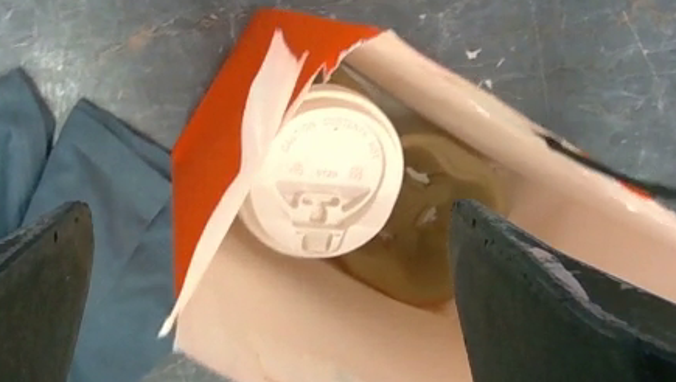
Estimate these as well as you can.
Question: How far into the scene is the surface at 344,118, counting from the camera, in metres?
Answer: About 0.321 metres from the camera.

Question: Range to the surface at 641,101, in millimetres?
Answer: Maybe 525 millimetres.

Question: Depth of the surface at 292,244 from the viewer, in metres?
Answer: The surface at 292,244 sits about 0.343 metres away.

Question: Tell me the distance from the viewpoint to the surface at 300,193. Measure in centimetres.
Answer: It's roughly 33.2 centimetres from the lens.

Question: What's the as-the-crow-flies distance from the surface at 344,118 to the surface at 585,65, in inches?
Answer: I'd say 10.4 inches.

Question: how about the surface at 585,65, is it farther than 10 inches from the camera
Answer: Yes

